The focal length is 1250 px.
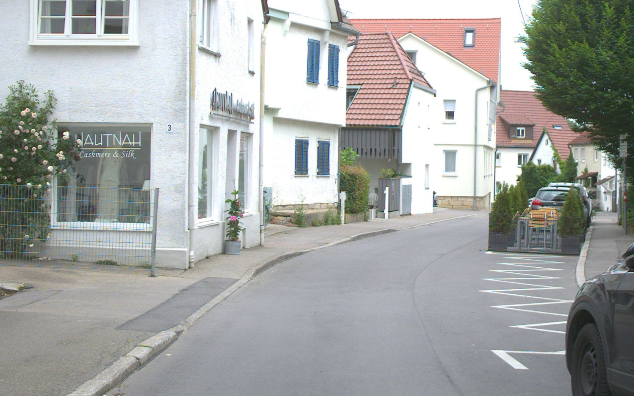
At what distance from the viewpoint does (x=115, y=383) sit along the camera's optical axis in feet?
30.5

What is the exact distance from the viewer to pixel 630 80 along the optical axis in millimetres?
33615

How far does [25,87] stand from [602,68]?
61.4 ft

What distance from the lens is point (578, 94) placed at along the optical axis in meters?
35.0

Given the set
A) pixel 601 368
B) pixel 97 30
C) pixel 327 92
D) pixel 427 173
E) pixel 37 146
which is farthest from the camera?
pixel 427 173

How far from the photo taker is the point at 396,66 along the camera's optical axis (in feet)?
184

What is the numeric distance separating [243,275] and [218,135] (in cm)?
370

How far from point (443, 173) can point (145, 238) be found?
40668mm

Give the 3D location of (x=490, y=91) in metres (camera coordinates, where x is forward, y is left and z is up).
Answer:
(72.15, -9.96, 6.09)

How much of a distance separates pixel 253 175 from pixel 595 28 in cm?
1336

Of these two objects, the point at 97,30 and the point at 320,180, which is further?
the point at 320,180

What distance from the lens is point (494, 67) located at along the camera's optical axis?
77.5m

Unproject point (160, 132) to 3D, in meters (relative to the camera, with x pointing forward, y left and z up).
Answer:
(22.59, 2.83, 1.17)

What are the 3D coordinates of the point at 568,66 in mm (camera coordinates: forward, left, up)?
(34914, -7003, 3661)

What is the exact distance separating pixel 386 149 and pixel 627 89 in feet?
66.2

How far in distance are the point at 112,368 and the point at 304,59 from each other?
27.1m

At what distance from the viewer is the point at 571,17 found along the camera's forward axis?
35413 mm

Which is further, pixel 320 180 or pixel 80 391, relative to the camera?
pixel 320 180

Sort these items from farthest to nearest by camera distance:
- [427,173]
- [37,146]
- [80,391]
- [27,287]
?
[427,173]
[37,146]
[27,287]
[80,391]

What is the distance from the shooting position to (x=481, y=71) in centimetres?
7220

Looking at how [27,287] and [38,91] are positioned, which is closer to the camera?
[27,287]

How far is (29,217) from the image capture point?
65.9 feet

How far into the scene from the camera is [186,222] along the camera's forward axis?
65.6 feet
